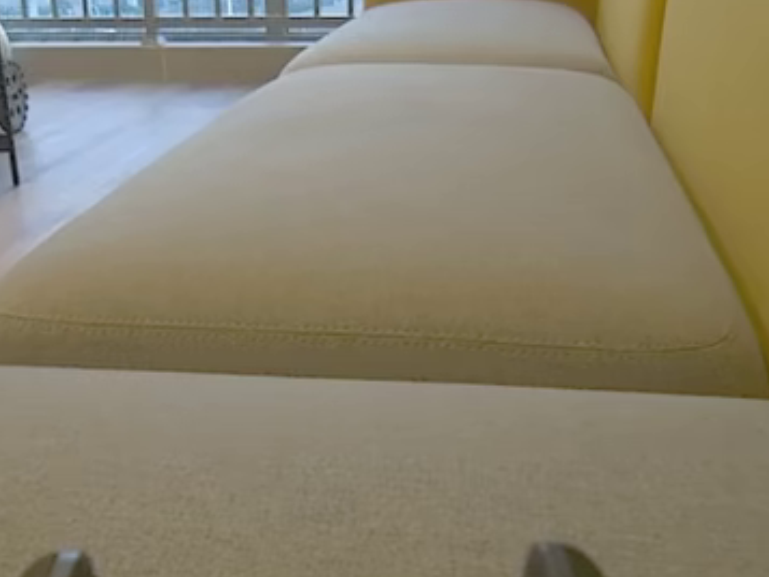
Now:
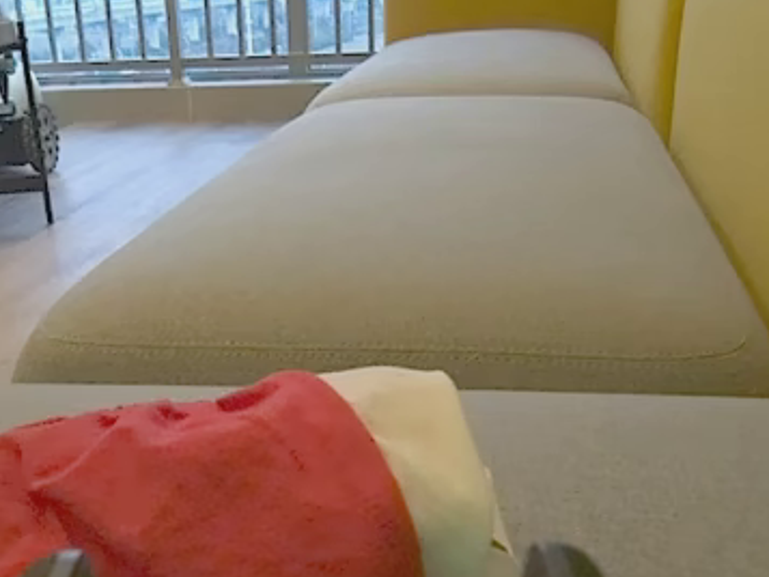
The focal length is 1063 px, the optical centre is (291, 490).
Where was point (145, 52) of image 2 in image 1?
[119, 10]
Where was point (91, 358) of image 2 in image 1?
[40, 335]
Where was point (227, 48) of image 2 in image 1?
[203, 8]
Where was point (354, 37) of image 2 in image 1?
[333, 1]
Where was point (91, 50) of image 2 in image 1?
[64, 6]
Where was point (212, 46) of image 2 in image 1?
[188, 5]
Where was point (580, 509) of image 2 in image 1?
[554, 526]
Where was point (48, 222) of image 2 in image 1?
[14, 184]
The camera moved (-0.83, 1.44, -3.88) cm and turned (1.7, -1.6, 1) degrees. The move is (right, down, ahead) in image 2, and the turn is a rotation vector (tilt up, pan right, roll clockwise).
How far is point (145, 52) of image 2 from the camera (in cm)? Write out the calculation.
In image 1: (119, 10)
Lens distortion: small
With the camera's turn undone = (119, 10) rotated by (-1.7, 1.6, -1) degrees = (143, 52)
Parallax in x = 143 - 145 = -2 px, too small to triangulate
Estimated depth ~ 418.7 cm
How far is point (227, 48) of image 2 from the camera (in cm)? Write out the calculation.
In image 1: (203, 8)
Lens distortion: small
With the camera's turn undone = (203, 8) rotated by (-1.7, 1.6, -1) degrees = (226, 48)
Parallax in x = 226 - 227 = -1 px, too small to triangulate
Estimated depth ~ 411.5 cm
